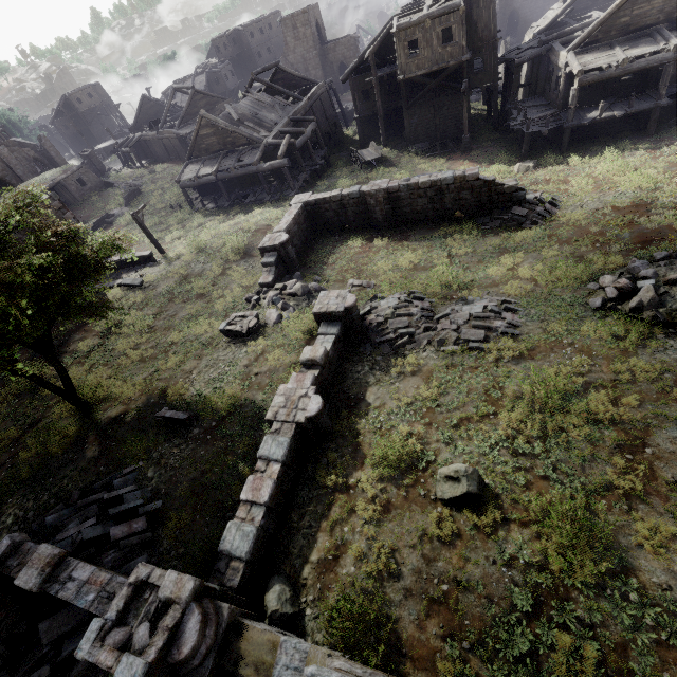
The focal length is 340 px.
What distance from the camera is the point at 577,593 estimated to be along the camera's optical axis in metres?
5.82

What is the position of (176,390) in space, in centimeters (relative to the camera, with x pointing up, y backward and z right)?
(-207, -1340, -643)

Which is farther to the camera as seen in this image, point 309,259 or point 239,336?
point 309,259

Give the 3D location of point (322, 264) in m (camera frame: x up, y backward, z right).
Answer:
(4.11, -18.92, -0.92)

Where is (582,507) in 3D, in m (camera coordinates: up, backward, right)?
(-3.21, -6.44, 4.64)

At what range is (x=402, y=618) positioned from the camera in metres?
6.57

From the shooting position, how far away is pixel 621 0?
19359 millimetres

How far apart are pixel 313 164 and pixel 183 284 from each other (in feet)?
53.0

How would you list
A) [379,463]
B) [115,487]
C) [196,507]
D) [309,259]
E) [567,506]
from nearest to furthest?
[567,506] → [379,463] → [196,507] → [115,487] → [309,259]

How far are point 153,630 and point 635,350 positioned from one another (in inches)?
492

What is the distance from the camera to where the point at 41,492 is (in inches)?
439

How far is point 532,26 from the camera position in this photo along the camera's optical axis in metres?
29.7

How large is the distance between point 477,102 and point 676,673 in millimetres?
45479

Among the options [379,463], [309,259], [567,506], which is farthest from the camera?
[309,259]

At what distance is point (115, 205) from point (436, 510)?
133ft

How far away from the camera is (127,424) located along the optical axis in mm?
12758

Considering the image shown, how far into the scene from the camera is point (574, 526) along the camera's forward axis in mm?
6391

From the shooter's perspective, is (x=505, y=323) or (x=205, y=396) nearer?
(x=505, y=323)

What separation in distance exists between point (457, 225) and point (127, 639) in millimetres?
19971

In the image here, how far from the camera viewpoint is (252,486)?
857cm

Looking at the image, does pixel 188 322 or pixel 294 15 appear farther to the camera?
pixel 294 15

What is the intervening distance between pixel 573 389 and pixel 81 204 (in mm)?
45082

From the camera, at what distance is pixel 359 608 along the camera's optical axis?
651 centimetres
